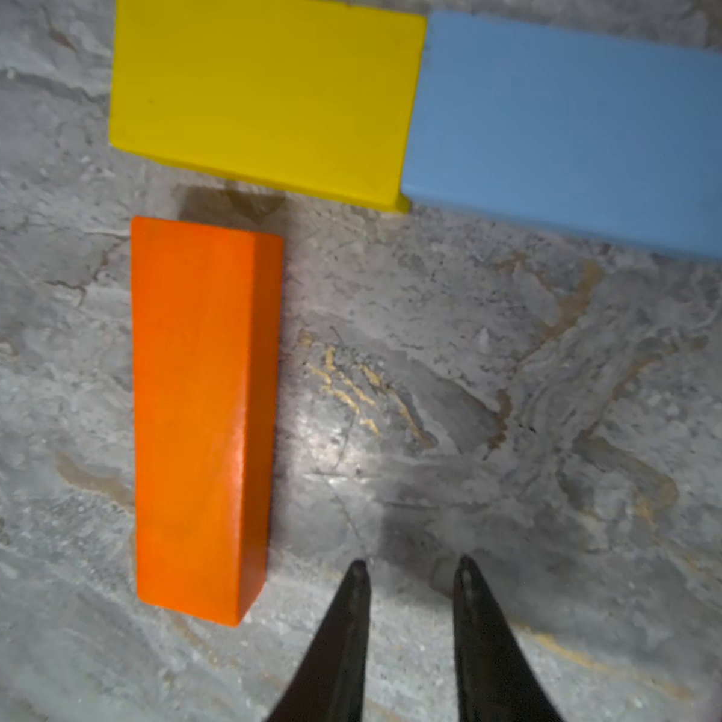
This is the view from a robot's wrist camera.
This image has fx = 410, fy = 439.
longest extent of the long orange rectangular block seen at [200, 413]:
0.09 m
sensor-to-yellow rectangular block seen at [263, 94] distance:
0.07 m
